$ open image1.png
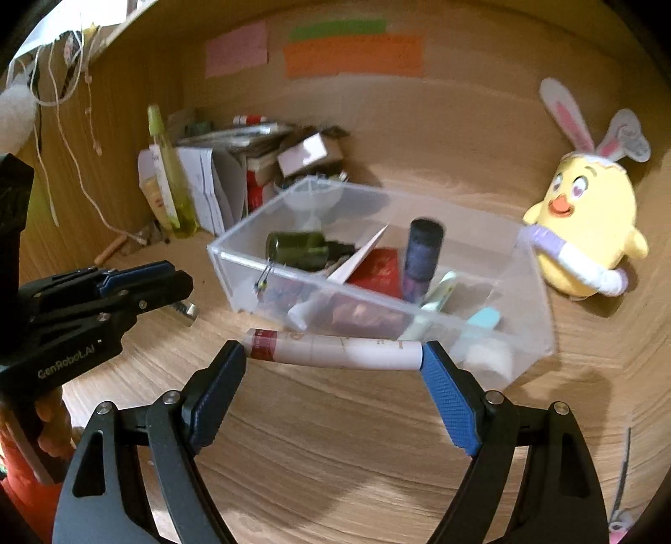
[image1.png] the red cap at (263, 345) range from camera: 11.3 centimeters
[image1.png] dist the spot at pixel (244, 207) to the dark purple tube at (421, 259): 27.8 centimeters
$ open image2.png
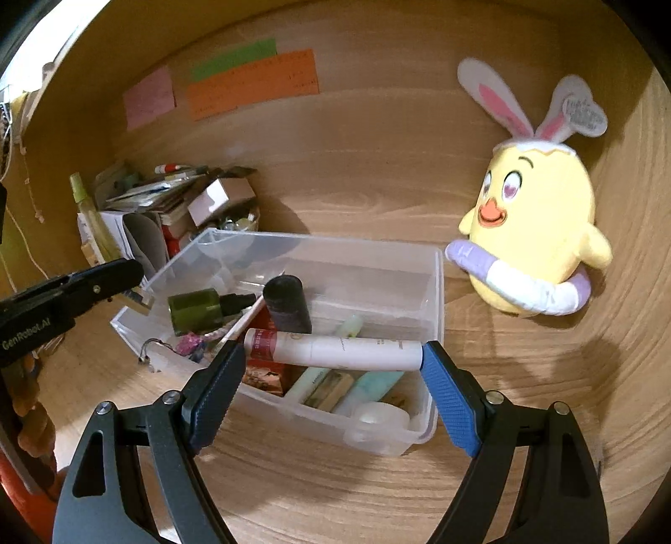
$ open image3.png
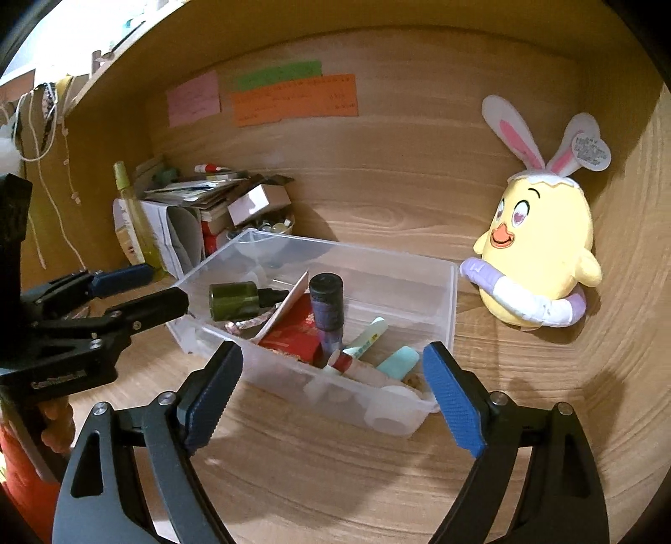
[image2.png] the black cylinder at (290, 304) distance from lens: 15.5 centimeters
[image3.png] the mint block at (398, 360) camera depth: 22.2 centimeters
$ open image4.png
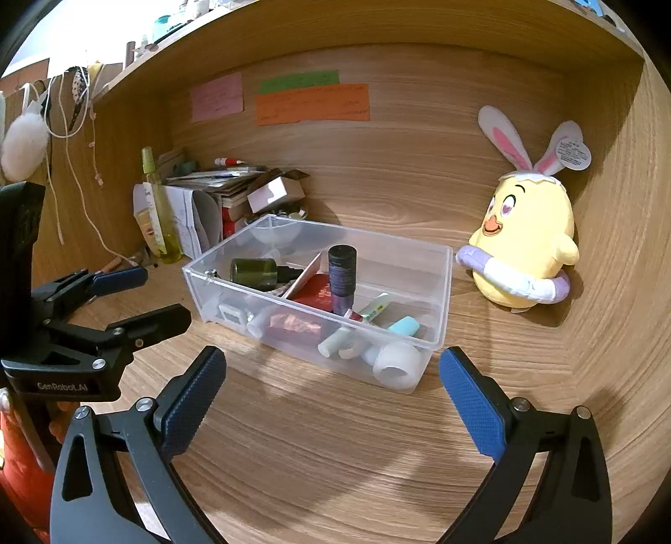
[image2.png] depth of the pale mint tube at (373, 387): 18.0 centimeters
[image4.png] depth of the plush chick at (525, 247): 22.1 centimeters
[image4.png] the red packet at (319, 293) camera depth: 31.5 centimeters
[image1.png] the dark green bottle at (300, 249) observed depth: 24.0 centimeters
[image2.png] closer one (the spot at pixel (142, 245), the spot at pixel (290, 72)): The spot at pixel (290, 72)
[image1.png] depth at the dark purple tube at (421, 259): 17.9 centimeters
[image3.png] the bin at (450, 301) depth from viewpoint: 19.8 centimeters
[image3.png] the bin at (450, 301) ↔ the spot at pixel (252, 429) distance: 19.9 centimeters
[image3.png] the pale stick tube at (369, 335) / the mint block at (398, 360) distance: 4.3 centimeters
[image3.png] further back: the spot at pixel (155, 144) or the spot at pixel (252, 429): The spot at pixel (155, 144)
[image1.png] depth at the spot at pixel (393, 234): 29.2 centimeters
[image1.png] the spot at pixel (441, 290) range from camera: 23.0 centimeters
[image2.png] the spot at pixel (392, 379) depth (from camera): 18.4 centimeters
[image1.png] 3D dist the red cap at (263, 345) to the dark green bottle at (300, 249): 14.0 centimeters
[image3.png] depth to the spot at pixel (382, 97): 27.7 centimeters
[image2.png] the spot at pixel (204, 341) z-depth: 21.7 centimeters
